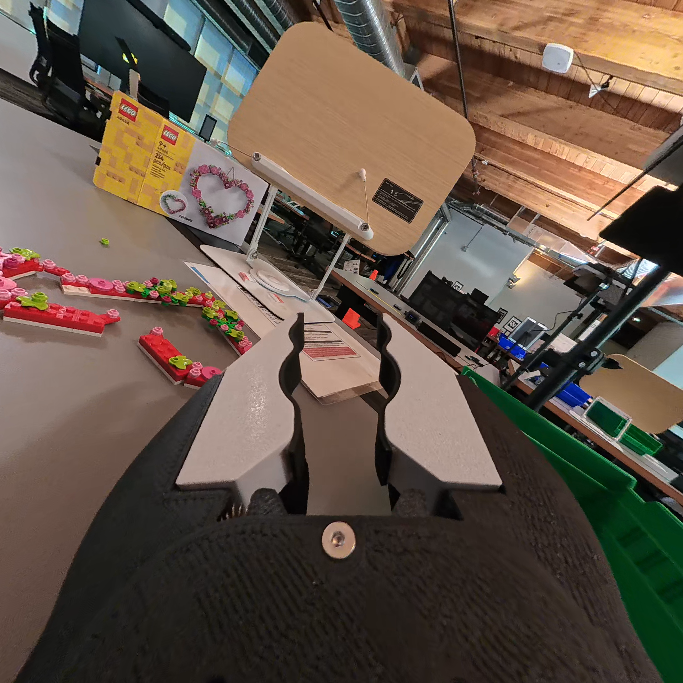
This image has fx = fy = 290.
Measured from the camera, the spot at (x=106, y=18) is 157.3 inches away.
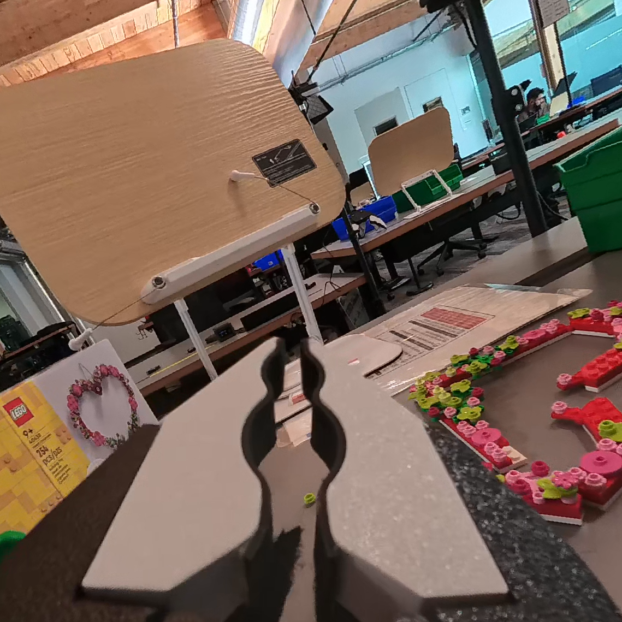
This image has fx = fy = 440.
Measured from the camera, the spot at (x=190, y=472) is 3.1 inches away.
